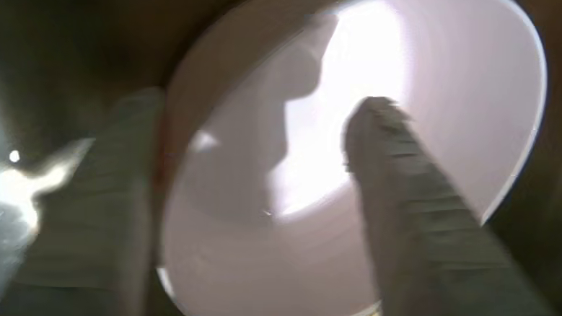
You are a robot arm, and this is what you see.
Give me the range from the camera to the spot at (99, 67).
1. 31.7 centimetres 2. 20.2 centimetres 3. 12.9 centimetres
3
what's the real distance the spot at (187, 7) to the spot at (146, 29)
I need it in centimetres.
1.4 centimetres
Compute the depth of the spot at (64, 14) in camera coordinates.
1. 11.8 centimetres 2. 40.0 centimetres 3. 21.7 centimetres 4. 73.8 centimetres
1
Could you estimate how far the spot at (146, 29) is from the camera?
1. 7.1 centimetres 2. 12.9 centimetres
2
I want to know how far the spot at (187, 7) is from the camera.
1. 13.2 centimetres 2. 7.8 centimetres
1
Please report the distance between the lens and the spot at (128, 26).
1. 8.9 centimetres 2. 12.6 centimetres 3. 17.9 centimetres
2
